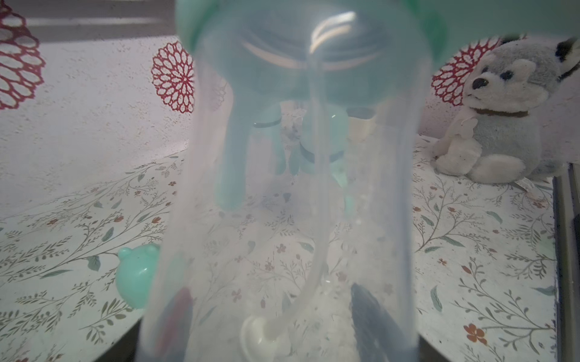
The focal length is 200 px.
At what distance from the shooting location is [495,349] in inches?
7.94

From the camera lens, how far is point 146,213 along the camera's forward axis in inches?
15.24

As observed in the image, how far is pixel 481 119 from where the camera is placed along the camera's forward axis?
0.370m

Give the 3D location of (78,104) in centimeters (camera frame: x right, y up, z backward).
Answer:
(-41.9, 14.9, -43.0)

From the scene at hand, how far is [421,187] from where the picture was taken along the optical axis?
396 mm

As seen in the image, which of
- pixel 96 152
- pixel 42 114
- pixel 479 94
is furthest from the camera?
pixel 96 152

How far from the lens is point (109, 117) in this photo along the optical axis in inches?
18.60

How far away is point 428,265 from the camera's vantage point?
272 millimetres

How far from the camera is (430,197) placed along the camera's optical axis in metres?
0.373

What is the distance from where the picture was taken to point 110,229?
361 mm

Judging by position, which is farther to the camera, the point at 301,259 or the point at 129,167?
the point at 129,167

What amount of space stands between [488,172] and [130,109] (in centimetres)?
77.9

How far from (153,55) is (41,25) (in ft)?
0.584

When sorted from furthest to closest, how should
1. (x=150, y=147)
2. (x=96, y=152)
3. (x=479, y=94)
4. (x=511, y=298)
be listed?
(x=150, y=147) > (x=96, y=152) > (x=479, y=94) > (x=511, y=298)

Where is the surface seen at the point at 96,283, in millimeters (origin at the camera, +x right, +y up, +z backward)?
(-247, -136, -279)

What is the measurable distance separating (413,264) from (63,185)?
70.0 centimetres

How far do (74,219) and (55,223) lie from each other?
0.032 metres

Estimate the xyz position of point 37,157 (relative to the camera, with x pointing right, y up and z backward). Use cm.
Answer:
(-49.4, 4.1, -41.9)

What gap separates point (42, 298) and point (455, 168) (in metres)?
0.706

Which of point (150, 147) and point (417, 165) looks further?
point (150, 147)

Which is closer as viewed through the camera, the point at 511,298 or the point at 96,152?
the point at 511,298

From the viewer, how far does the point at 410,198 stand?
1.207 ft

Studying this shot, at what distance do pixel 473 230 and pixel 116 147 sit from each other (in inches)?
29.06
